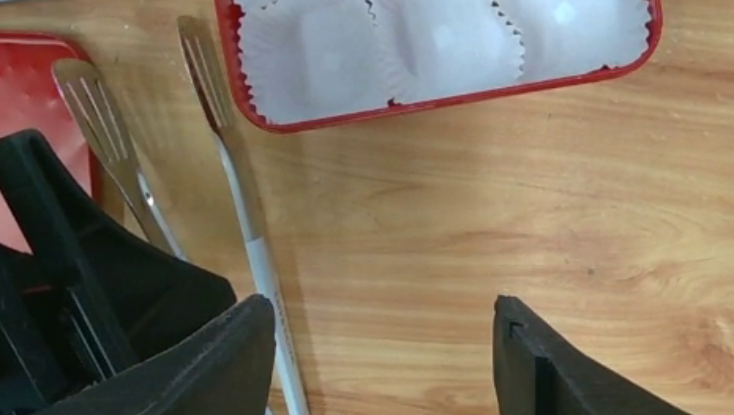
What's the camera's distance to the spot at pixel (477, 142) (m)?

~0.342 m.

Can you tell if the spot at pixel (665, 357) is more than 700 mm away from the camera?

Nope.

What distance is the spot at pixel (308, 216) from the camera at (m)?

~0.360 m.

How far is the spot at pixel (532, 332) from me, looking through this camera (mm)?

~114 mm.

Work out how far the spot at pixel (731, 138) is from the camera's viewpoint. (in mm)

~323 mm.

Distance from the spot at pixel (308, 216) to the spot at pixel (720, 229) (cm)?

~21.0 cm.

